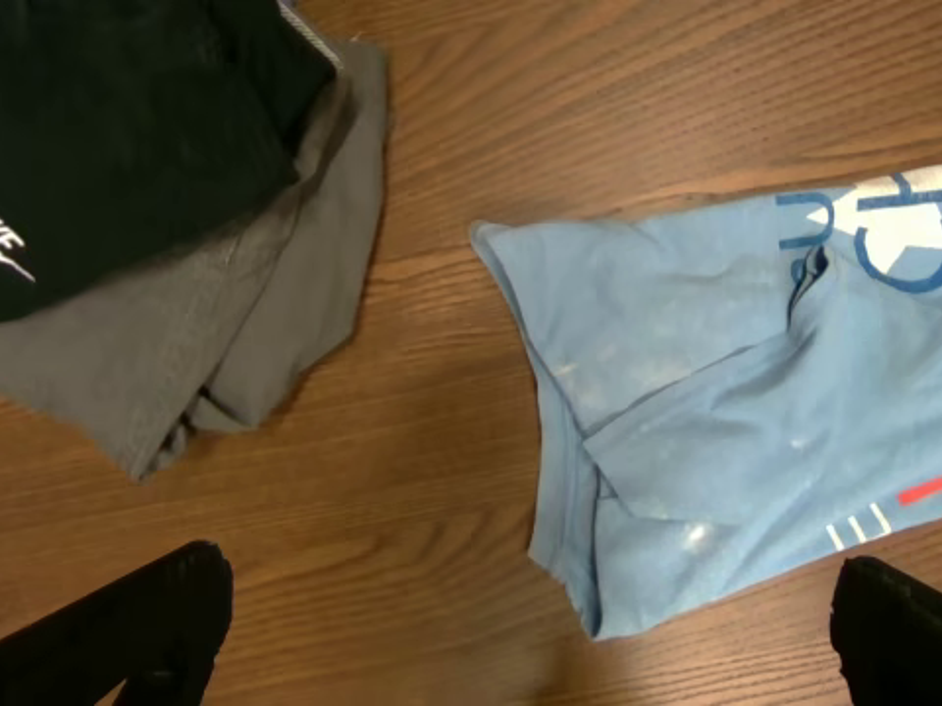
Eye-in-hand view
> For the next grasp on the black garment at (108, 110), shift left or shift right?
left
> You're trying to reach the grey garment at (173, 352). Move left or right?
left
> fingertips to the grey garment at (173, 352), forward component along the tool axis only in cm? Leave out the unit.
20.4
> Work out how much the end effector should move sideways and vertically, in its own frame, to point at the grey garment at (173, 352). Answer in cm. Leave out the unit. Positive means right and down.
[-17.5, 6.2]
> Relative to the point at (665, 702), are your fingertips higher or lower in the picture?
higher
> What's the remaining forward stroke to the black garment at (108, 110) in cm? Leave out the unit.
20.0
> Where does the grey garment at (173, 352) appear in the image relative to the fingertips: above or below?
above
